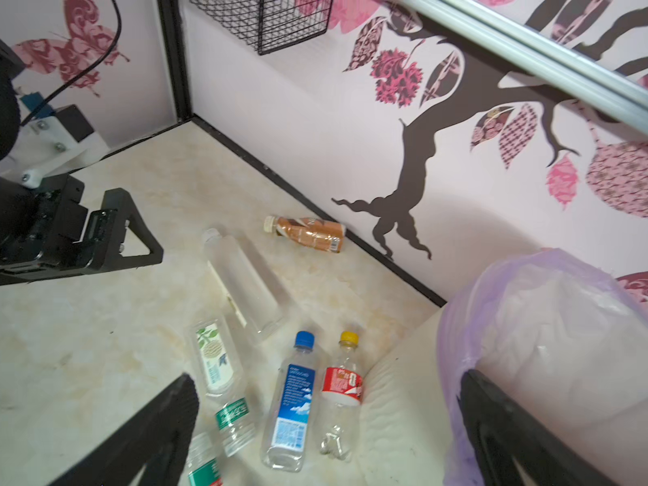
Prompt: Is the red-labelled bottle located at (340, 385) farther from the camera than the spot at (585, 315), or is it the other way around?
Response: red-labelled bottle located at (340, 385)

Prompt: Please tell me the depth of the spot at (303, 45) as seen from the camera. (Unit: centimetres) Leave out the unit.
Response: 46.7

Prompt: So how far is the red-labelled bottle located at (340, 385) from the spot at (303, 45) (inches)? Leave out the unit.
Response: 20.7

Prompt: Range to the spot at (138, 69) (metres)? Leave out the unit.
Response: 0.580

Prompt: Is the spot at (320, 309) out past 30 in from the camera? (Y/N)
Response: N

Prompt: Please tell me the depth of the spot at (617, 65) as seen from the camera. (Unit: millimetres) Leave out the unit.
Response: 289

